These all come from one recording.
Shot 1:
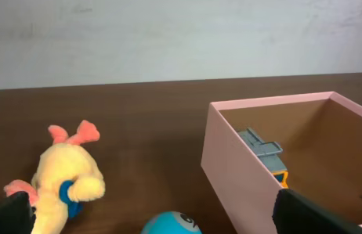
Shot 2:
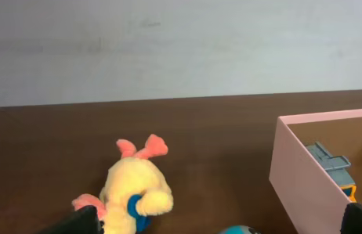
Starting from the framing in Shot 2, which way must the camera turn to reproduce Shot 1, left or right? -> right
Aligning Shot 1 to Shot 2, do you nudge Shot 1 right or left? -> right
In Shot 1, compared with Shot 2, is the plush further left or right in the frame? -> left
